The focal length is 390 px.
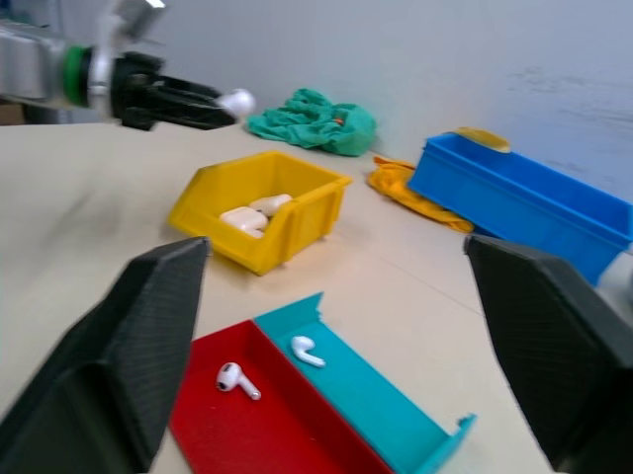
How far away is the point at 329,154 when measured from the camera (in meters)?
0.87

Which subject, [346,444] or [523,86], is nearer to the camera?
[346,444]

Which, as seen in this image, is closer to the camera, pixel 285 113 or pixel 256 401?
pixel 256 401

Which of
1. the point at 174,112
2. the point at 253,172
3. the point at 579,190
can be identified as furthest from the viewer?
the point at 579,190

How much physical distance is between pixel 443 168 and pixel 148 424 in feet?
2.06

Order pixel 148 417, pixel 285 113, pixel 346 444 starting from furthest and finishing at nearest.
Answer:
pixel 285 113 > pixel 346 444 > pixel 148 417

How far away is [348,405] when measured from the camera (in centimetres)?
29.1

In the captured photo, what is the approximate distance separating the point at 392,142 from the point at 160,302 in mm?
903

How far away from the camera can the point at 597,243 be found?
1.705ft

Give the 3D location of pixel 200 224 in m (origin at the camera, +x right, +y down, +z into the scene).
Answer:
(-0.119, -0.012, 0.417)

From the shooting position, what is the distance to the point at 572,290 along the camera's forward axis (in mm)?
66

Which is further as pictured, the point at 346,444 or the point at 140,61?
the point at 140,61

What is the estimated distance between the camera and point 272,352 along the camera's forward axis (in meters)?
0.28

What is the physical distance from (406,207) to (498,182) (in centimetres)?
15.9

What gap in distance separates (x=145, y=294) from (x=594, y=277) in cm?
63.0

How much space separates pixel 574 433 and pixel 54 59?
391 millimetres

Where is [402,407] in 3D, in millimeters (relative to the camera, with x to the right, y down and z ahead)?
(70, 133, 300)

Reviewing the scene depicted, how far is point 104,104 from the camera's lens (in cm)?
32.5

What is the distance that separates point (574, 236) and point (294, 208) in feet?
1.33

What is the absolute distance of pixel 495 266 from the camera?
8.6 cm

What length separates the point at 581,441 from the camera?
6.4cm

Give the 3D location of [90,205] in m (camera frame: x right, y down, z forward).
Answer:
(-0.268, -0.036, 0.469)

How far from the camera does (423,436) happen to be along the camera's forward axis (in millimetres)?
279
